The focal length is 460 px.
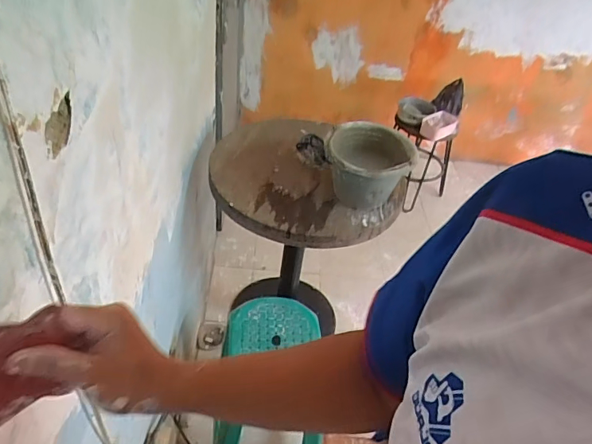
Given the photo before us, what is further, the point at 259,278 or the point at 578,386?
the point at 259,278

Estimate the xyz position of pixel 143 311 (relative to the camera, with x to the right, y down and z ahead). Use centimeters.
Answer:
(-35.2, 20.7, 105.9)

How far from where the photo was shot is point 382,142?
4.453ft

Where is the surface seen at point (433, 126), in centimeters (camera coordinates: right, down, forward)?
(70.3, -48.7, 234.6)

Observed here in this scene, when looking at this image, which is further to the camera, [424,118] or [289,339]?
[424,118]

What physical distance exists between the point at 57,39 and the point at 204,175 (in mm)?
1180

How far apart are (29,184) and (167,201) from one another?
28.77 inches

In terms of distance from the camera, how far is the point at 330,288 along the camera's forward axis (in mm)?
2146

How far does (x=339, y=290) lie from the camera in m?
2.19

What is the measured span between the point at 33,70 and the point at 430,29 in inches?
94.15

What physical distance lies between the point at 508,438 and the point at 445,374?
54mm

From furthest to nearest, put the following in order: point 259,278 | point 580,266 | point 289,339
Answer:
point 259,278 → point 289,339 → point 580,266

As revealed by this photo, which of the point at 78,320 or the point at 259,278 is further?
the point at 259,278

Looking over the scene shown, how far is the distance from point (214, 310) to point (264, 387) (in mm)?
1624

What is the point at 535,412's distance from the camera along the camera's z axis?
196 mm

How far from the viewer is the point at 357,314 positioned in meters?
2.04

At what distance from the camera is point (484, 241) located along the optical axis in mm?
256

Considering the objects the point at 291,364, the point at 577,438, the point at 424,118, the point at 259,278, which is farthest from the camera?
the point at 424,118

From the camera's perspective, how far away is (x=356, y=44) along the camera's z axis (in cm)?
262.4

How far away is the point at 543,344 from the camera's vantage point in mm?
203

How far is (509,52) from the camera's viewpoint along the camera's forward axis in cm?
243.6

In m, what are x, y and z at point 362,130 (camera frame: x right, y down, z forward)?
(0.191, -0.261, 1.313)

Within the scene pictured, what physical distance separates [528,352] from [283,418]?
281 mm
